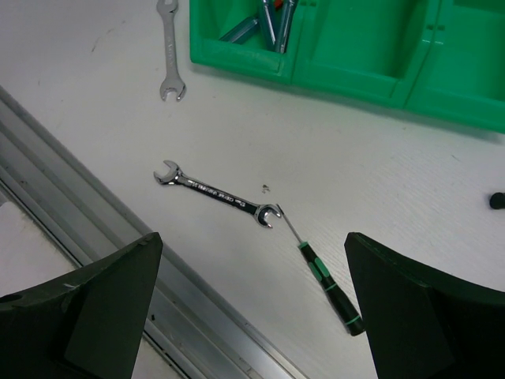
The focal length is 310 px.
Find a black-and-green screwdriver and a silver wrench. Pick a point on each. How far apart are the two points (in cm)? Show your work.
Black-and-green screwdriver: at (351, 319), depth ≈ 28.7 cm
Silver wrench: at (260, 211), depth ≈ 33.0 cm
Difference across the image ≈ 12.9 cm
Depth difference = 33.0 − 28.7 = 4.3 cm
Total distance = √(difference across the image² + depth difference²) = √(12.9² + 4.3²) = 13.6 cm
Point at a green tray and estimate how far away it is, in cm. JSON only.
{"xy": [427, 57], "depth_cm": 28.6}
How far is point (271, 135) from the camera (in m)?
0.352
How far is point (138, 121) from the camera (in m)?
0.370
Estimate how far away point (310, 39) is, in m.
0.306
